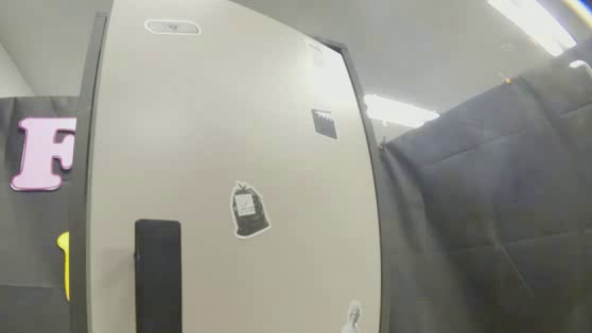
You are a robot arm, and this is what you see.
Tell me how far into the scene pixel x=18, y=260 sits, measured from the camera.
73.2 cm
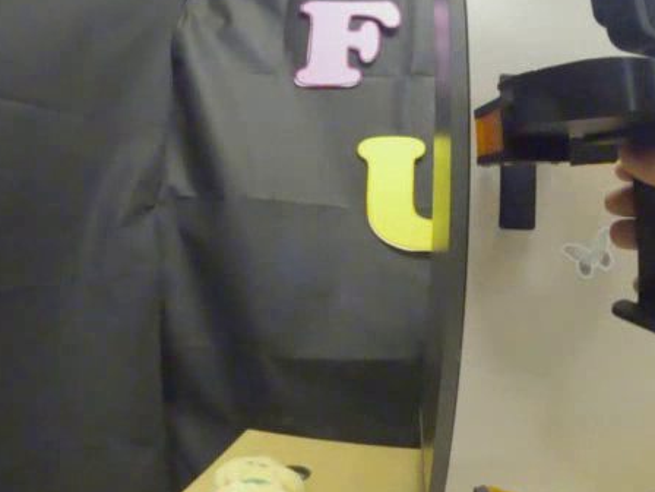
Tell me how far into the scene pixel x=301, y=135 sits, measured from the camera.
105.3 cm
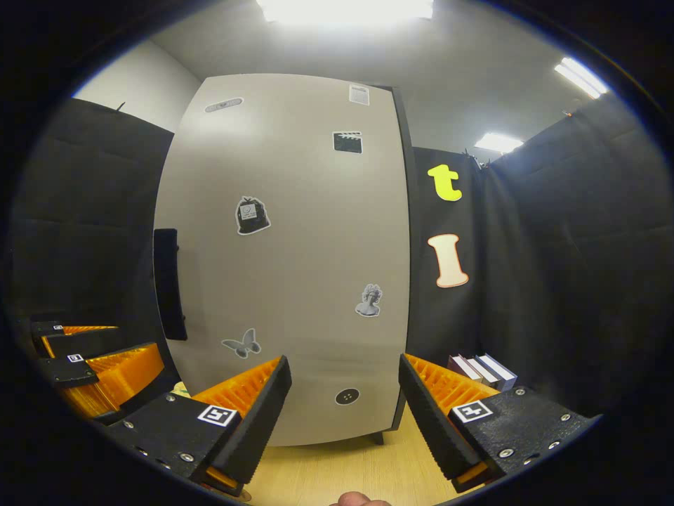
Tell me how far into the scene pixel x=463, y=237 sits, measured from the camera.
100.3 cm
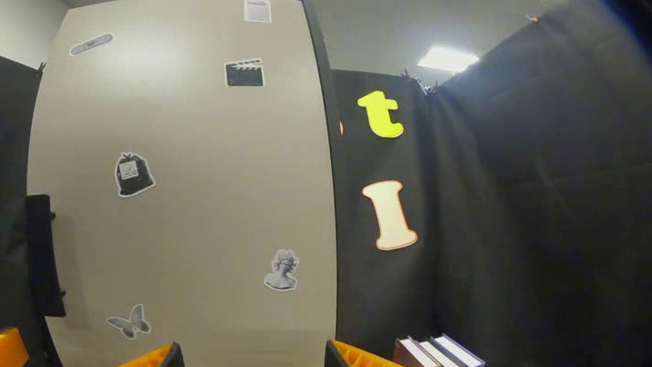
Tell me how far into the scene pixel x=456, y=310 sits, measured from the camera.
90.7 cm
